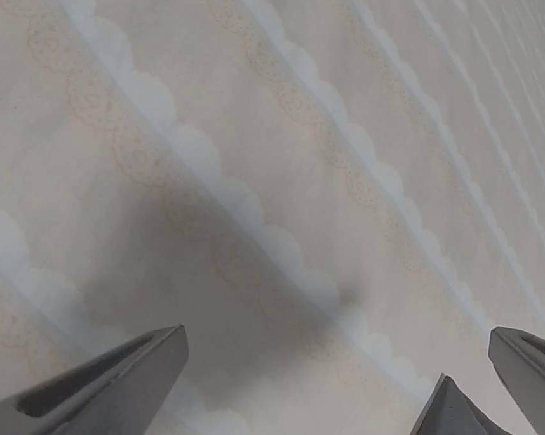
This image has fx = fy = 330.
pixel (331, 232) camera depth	6.5 in.
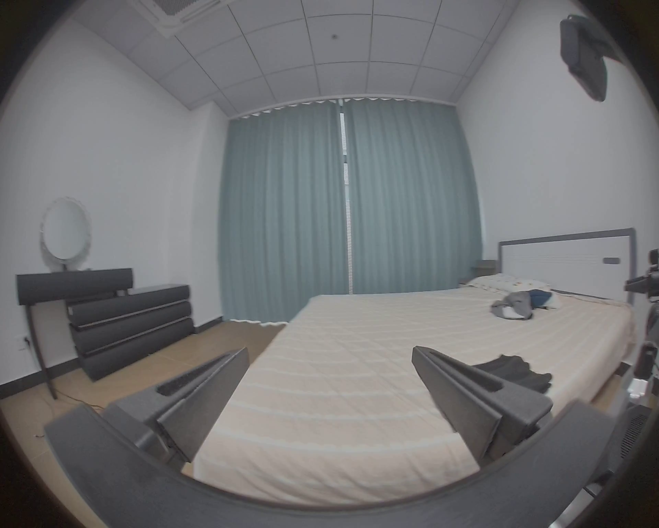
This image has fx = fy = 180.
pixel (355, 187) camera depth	74.5 in.
